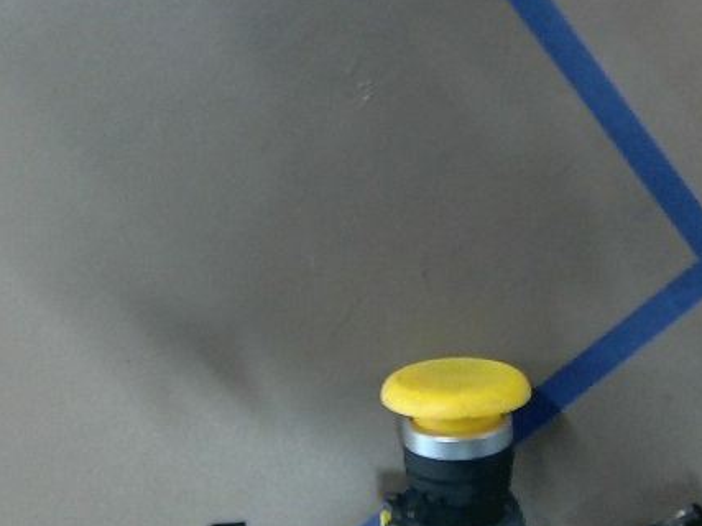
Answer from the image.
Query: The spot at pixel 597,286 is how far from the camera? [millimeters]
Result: 216 millimeters
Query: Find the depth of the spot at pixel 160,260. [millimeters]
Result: 218 millimeters
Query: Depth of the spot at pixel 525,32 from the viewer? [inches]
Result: 8.3 inches
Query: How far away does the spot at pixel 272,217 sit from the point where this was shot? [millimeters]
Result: 217 millimeters
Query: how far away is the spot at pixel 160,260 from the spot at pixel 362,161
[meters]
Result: 0.063 meters
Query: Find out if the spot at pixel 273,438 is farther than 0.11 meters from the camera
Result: yes
